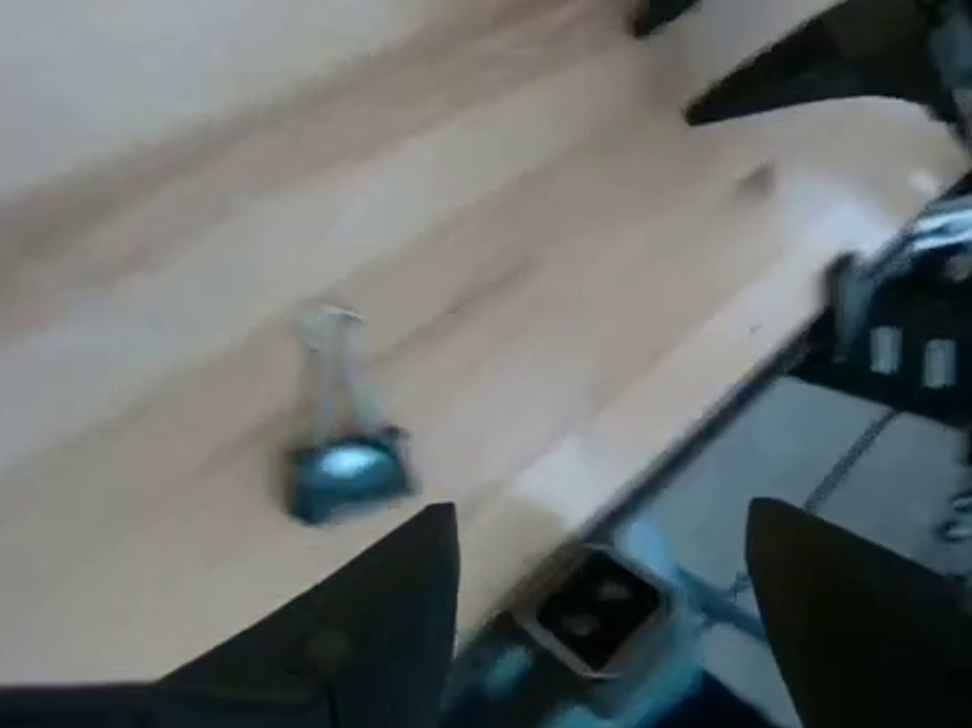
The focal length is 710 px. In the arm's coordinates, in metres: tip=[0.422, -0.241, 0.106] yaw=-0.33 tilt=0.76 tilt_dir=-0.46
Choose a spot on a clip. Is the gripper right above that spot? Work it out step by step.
Clip: pixel (338, 437)
Spot straight below the gripper: (295, 352)
Error right in the image: about 0.008 m
Error up in the image: about -0.026 m
Image right, in the arm's axes = (cos(yaw), sin(yaw)) = (cos(-0.33), sin(-0.33)) = (0.946, -0.324)
Image up, in the arm's axes = (-sin(yaw), cos(yaw)) = (0.324, 0.946)
Move = error right * image right + error up * image up = 0.008 * (0.946, -0.324) + (-0.026) * (0.324, 0.946) = (-0.001, -0.027) m
Goal = tip + move = (0.422, -0.241) + (-0.001, -0.027) = (0.421, -0.268) m
Length of the move = sqrt((-0.001)^2 + (-0.027)^2) = 0.027 m
Lined up (within 0.02 m)? 0.027 >= 0.02, so no
